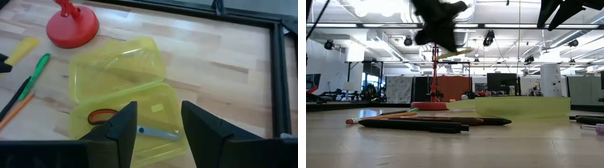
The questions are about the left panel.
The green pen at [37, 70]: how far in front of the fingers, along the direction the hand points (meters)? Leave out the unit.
0.29
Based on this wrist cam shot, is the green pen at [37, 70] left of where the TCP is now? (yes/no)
Yes
